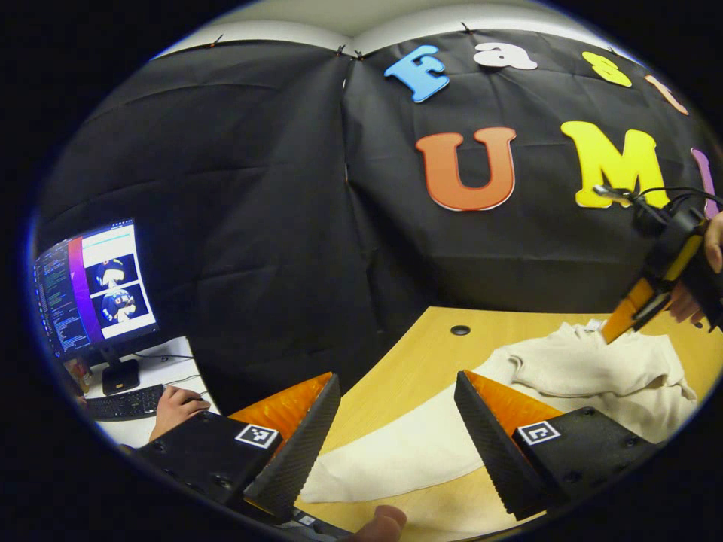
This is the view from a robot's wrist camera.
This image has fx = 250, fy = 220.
<question>distance from camera to point (436, 448)?</question>
<answer>~0.229 m</answer>
<question>What's the distance between point (218, 273) and point (436, 448)?</question>
<answer>~0.716 m</answer>
<question>Tell me the distance between the camera and point (311, 418).</question>
<answer>~0.090 m</answer>
<question>does point (465, 168) sit closer to the lens than point (484, 424) does</question>
<answer>No</answer>
<question>Determine whether point (218, 273) is positioned farther from the camera than point (574, 408).</question>
<answer>Yes</answer>
<question>depth of point (435, 230)</question>
<answer>~0.669 m</answer>
<question>Estimate the distance that separates point (311, 418) and point (465, 168).</question>
<answer>~0.705 m</answer>
<question>What's the as-the-crow-flies distance from point (484, 424) to point (435, 230)?</question>
<answer>~0.651 m</answer>
